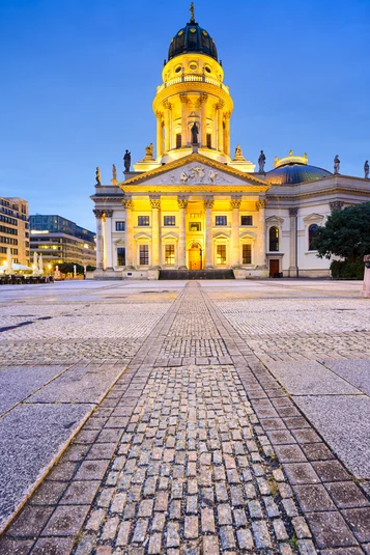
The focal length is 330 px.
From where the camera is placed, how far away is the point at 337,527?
1342mm

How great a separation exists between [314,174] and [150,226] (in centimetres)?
2906

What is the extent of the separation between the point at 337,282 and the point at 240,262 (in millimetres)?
20193

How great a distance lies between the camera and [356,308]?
8.88 metres

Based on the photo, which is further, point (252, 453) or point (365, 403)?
point (365, 403)

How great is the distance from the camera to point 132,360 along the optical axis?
13.0 ft

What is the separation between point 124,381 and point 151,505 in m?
1.77

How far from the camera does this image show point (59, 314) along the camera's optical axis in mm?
8276

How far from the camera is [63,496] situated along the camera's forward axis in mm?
1573

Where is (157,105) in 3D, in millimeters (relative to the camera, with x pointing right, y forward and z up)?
(-4700, 56282, 29134)

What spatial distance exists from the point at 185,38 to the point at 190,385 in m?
66.8

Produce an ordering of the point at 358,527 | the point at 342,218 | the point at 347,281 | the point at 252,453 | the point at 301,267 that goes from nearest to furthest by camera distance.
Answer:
the point at 358,527 < the point at 252,453 < the point at 347,281 < the point at 342,218 < the point at 301,267

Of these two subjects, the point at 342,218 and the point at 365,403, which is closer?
the point at 365,403

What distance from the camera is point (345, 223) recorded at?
32427 mm

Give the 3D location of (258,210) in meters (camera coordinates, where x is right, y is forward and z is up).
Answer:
(10.50, 46.42, 9.57)

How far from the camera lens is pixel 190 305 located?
32.4 ft

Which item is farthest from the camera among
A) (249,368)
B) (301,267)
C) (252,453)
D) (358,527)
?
(301,267)

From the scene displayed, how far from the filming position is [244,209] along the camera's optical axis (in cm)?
4772

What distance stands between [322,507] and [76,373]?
267 centimetres

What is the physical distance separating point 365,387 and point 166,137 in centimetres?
5788

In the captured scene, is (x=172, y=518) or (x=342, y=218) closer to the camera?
(x=172, y=518)

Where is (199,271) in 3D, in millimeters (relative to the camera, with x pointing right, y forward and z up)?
(1845, 40863, 771)

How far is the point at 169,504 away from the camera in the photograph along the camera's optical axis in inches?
59.9
